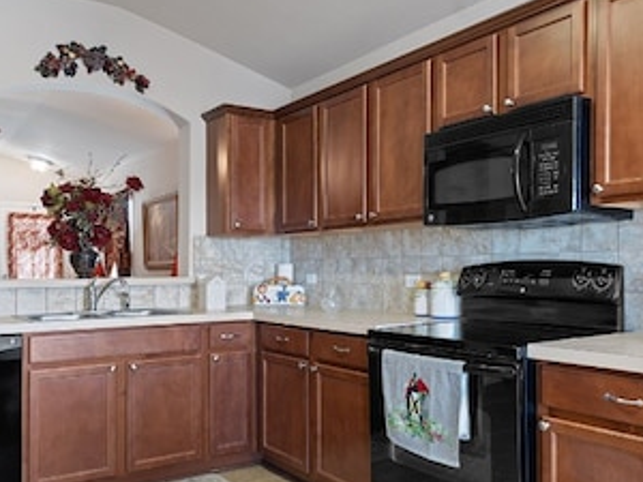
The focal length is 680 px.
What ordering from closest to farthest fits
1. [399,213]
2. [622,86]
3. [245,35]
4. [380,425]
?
1. [622,86]
2. [380,425]
3. [399,213]
4. [245,35]

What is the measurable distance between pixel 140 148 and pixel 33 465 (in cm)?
490

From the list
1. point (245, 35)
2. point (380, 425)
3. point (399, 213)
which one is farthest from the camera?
point (245, 35)

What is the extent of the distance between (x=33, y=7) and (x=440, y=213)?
2.51 m

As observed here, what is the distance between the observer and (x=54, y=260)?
30.9 feet

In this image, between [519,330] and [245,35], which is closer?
[519,330]

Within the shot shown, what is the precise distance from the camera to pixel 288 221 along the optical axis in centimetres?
409

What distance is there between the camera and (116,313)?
3.82 metres

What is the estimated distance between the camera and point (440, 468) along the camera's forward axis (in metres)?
2.45

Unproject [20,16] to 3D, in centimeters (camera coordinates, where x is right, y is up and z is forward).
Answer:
(-162, 120, 375)

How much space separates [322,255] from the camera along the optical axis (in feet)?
14.2

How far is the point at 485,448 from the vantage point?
228 cm

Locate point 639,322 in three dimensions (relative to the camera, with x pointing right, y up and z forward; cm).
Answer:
(119, -31, 256)

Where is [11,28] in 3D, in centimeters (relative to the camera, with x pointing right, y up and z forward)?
(-166, 113, 372)

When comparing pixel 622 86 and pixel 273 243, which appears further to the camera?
pixel 273 243

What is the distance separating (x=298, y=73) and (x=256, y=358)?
1.86m

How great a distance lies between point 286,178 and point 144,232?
3.96 meters

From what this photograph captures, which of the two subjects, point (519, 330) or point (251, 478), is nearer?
point (519, 330)

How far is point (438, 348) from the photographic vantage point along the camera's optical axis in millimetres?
2451

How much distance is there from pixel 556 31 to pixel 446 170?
27.4 inches

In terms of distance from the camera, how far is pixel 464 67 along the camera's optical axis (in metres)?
2.90

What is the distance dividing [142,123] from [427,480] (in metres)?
4.70

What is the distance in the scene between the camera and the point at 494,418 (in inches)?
88.5
